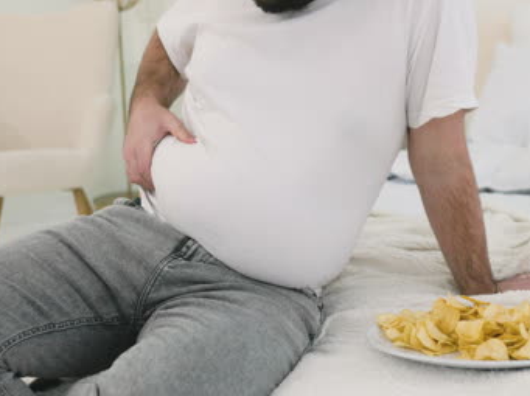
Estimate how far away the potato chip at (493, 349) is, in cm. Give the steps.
Edges: (473, 355), (509, 355)
Actual span ~ 3.7 cm
Apparent span = 509 - 473 = 36 px
Focal length ~ 790 px
Distance = focal length * actual span / apparent span = 790 * 3.7 / 36 = 81.2 cm
